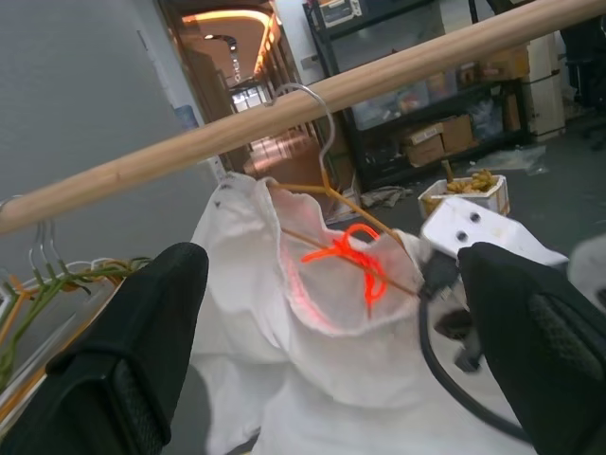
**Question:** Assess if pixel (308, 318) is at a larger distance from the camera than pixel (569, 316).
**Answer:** yes

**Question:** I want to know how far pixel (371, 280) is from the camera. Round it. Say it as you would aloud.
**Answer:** thirty-three centimetres

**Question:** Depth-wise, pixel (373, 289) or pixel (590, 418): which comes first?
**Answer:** pixel (590, 418)

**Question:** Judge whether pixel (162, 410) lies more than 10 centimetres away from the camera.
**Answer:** no

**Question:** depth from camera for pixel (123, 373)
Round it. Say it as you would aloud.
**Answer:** six centimetres

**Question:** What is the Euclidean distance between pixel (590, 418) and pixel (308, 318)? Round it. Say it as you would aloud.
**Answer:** twenty-seven centimetres

